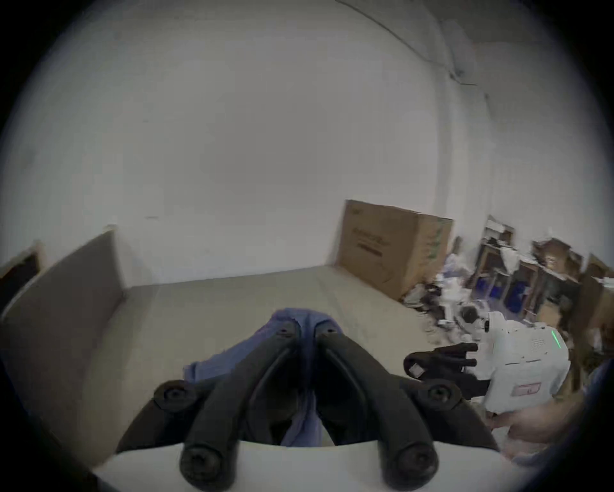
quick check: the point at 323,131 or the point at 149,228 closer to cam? the point at 149,228
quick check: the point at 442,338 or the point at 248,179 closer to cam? the point at 442,338
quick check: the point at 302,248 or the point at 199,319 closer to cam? the point at 199,319
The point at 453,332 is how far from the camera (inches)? 23.5 inches
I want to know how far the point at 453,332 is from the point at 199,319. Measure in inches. 44.7 inches
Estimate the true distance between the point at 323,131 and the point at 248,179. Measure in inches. 23.0 inches
